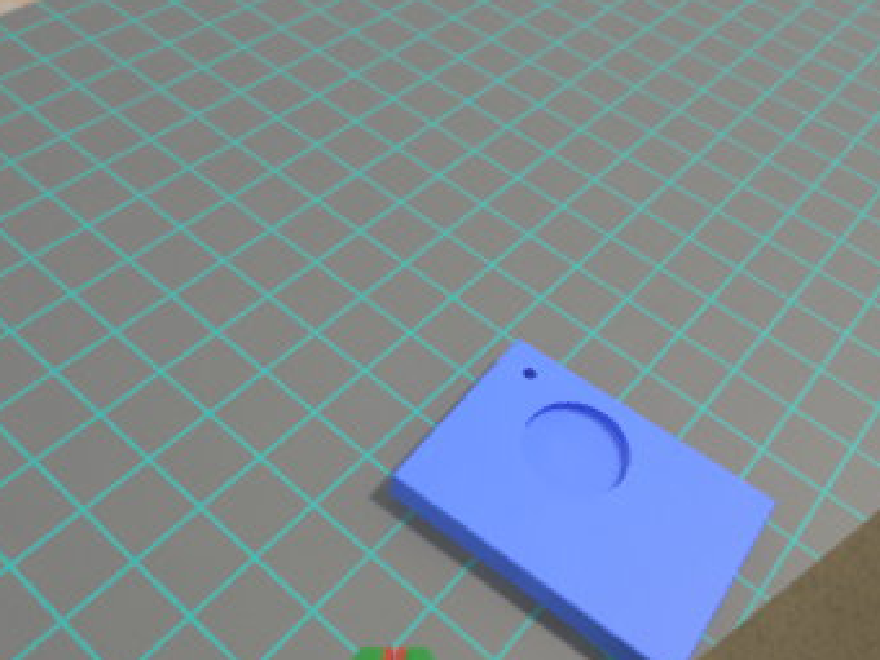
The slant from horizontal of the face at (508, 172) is 0 degrees.
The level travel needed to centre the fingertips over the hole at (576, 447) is 0.094 m.
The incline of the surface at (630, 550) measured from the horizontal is 0 degrees.
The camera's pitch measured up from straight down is 40 degrees.
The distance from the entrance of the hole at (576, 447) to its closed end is 0.004 m.
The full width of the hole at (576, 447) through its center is 0.031 m.
